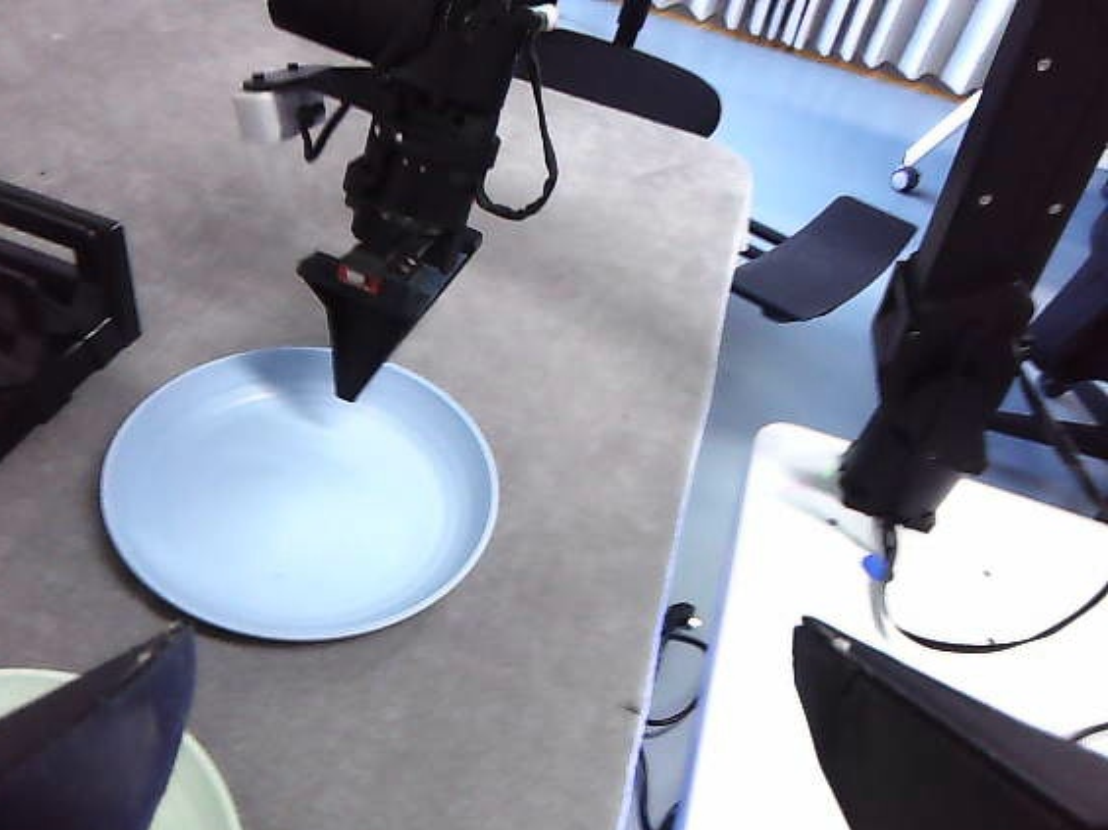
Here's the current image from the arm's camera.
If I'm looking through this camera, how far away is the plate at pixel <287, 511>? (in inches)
approx. 18.7 inches
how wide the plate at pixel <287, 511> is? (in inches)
approx. 7.9 inches
